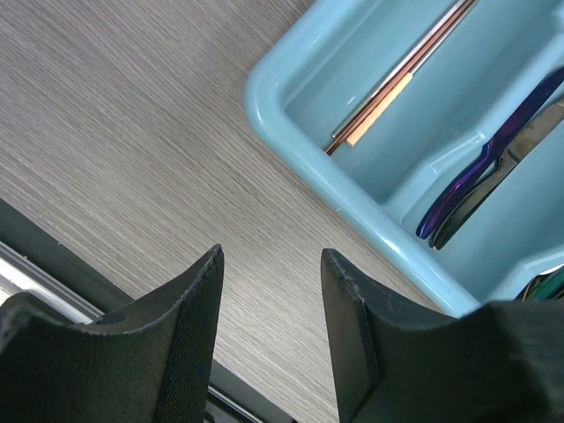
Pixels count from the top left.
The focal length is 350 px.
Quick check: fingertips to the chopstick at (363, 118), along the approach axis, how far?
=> 16.3 cm.
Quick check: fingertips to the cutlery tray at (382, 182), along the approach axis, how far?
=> 12.7 cm.
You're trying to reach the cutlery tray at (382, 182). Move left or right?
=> Right.
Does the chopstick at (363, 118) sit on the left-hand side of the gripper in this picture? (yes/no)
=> No.
